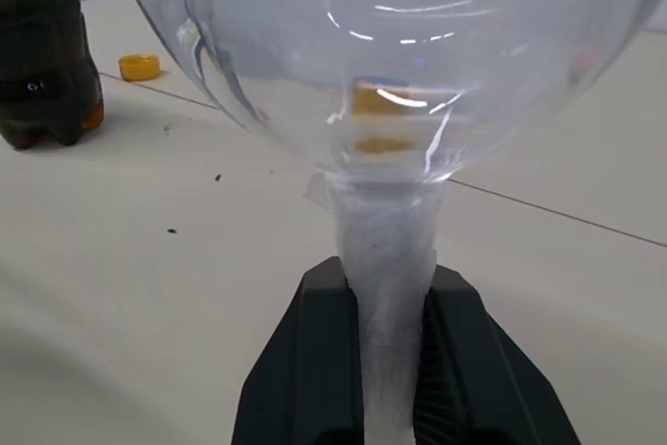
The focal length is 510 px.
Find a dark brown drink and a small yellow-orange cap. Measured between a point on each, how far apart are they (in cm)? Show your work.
Dark brown drink: at (31, 61), depth ≈ 27.1 cm
Small yellow-orange cap: at (142, 65), depth ≈ 38.7 cm
Gap in the image plane ≈ 3.8 cm
Depth gap = 38.7 - 27.1 = 11.6 cm
Distance = sqrt(gap in the image plane^2 + depth gap^2) = sqrt(3.8^2 + 11.6^2) = 12.2 cm
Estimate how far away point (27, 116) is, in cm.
28.1
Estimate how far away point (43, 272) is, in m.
0.200
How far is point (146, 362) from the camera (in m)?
0.162
